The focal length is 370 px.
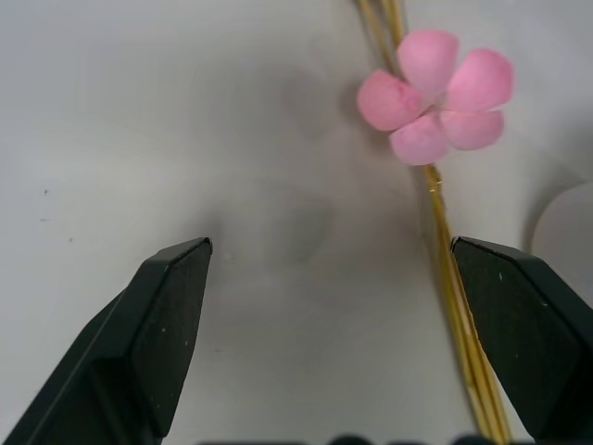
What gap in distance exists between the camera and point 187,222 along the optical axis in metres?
0.123

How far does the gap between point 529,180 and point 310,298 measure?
4.23 inches

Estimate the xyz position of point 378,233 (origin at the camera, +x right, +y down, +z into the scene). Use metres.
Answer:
(0.030, 0.003, 0.136)

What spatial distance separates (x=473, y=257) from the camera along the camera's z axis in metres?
0.092

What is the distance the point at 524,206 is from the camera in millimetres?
151

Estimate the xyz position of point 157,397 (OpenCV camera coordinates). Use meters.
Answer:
(-0.025, 0.031, 0.066)

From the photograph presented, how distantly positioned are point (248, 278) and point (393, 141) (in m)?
0.068

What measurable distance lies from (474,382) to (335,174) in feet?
0.295

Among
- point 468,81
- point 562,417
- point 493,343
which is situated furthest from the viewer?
point 468,81

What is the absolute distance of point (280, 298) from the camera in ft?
0.402

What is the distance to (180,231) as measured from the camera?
0.121 meters

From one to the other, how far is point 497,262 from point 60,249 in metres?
0.124

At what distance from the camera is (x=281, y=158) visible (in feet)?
0.436

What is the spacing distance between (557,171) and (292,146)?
0.117 meters

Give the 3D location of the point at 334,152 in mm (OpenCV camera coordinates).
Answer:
(14, -28, 137)

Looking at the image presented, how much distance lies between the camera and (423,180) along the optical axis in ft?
0.470

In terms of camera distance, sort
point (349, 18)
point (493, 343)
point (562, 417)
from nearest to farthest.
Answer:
1. point (562, 417)
2. point (493, 343)
3. point (349, 18)

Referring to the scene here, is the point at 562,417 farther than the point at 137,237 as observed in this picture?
No

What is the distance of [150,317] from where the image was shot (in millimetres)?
64

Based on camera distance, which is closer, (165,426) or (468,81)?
(165,426)

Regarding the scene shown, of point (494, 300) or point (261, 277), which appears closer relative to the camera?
point (494, 300)

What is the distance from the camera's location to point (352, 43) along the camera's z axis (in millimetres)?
146

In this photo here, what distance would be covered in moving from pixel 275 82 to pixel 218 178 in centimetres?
4.3
